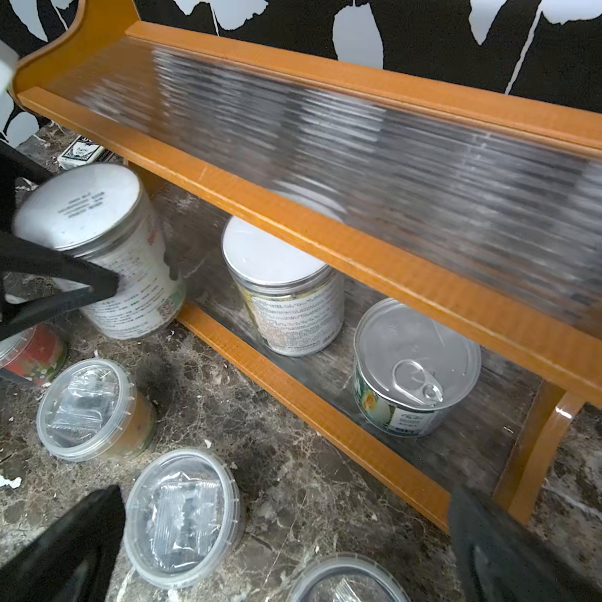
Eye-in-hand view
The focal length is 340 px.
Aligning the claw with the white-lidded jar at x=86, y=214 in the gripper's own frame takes 12.5 centimeters to the left and 4.2 centimeters up.
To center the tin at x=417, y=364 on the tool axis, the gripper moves 8.3 centimeters to the right and 3.4 centimeters down.
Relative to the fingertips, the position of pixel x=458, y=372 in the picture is higher.
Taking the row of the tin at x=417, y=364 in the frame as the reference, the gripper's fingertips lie below it.
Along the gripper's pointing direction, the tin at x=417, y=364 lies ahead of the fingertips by 11.0 centimeters.
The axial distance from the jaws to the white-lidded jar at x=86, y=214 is 15.2 centimeters.
